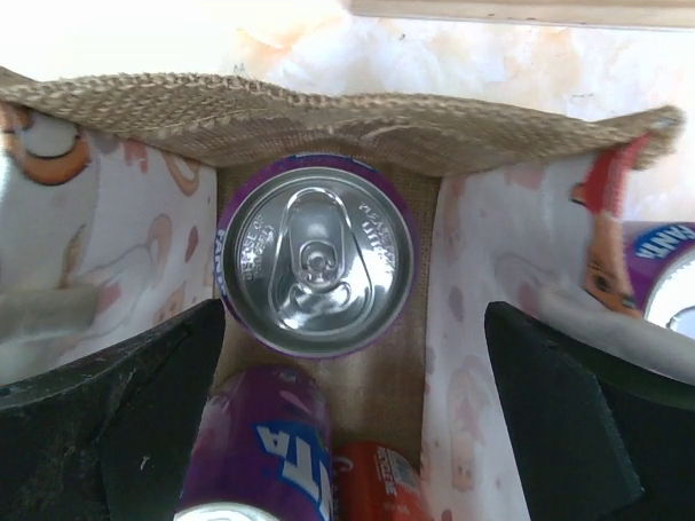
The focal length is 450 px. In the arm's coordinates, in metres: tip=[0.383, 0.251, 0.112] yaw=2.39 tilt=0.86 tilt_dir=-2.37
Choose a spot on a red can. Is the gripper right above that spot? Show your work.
Red can: at (378, 483)
Spot straight below the gripper: (355, 310)
Gap right in the picture ≈ 0.015 m
Gap up in the picture ≈ -0.090 m
Picture right, in the arm's axes = (cos(yaw), sin(yaw)) = (cos(2.39), sin(2.39)) = (-0.731, 0.683)
Picture up, in the arm's axes = (-sin(yaw), cos(yaw)) = (-0.683, -0.731)
Move = gap right * picture right + gap up * picture up = 0.015 * (-0.731, 0.683) + (-0.090) * (-0.683, -0.731) = (0.051, 0.076) m
Goal = tip + move = (0.383, 0.251) + (0.051, 0.076) = (0.434, 0.327) m
Distance to move = sqrt(0.051^2 + 0.076^2) = 0.092 m
Lined up (within 0.02 m)? 0.092 >= 0.02, so no
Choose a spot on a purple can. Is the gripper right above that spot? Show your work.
Purple can: at (260, 457)
Spot straight below the gripper: (355, 310)
Gap right in the picture ≈ -0.031 m
Gap up in the picture ≈ -0.051 m
Picture right, in the arm's axes = (cos(yaw), sin(yaw)) = (cos(2.39), sin(2.39)) = (-0.731, 0.683)
Picture up, in the arm's axes = (-sin(yaw), cos(yaw)) = (-0.683, -0.731)
Move = gap right * picture right + gap up * picture up = -0.031 * (-0.731, 0.683) + (-0.051) * (-0.683, -0.731) = (0.057, 0.016) m
Goal = tip + move = (0.383, 0.251) + (0.057, 0.016) = (0.440, 0.267) m
Distance to move = sqrt(0.057^2 + 0.016^2) = 0.059 m
Lined up (within 0.02 m)? 0.059 >= 0.02, so no
